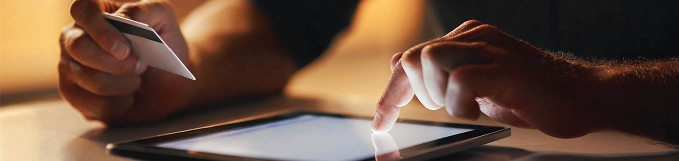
How far does the white credit card at x=149, y=45 extend at its longest? Roughly is fine. Answer: Approx. 3 inches
Work out how far the white credit card at x=149, y=45 is from the camera's viewpoint. Roughly is fine. Answer: Approx. 27 inches
